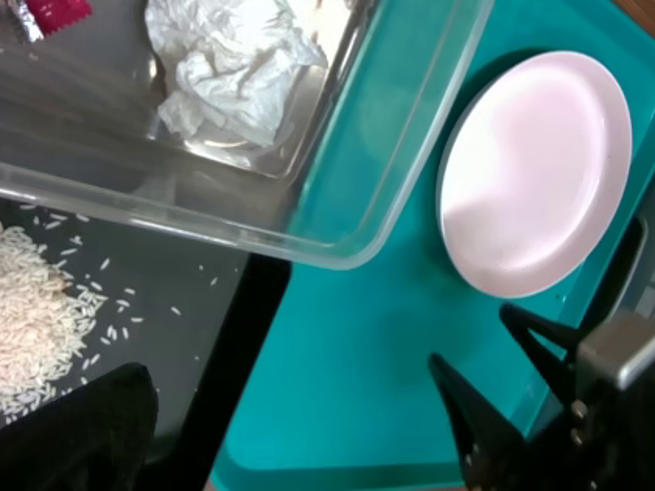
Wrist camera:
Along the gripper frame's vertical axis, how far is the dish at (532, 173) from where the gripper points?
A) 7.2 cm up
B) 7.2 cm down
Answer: B)
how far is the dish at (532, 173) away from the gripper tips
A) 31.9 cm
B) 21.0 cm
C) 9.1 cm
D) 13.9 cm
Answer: A)
